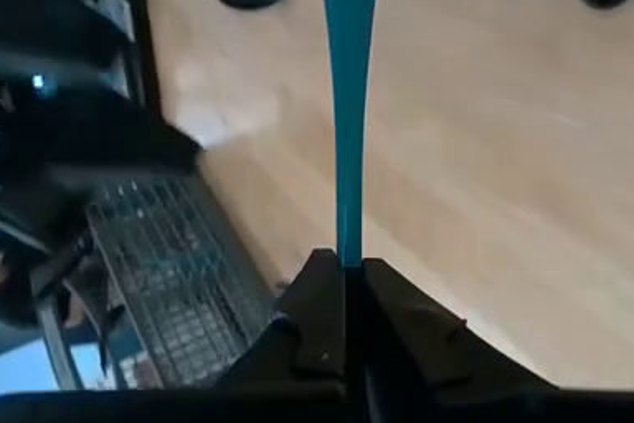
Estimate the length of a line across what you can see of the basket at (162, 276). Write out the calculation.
Physical size ~ 12.5 cm
Edge pixels: (124, 301), (238, 241)
Apparent size = sqrt((238 - 124)**2 + (301 - 241)**2) = 129 px
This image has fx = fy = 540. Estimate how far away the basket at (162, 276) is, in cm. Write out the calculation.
Distance = focal length * physical size / apparent size = 540 * 12.5 / 129 = 52.3 cm
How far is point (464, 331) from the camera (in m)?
0.073
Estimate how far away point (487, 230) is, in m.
0.254
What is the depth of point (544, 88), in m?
0.204
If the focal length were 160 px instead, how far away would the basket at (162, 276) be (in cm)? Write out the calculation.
Distance = focal length * physical size / apparent size = 160 * 12.5 / 129 = 15.5 cm
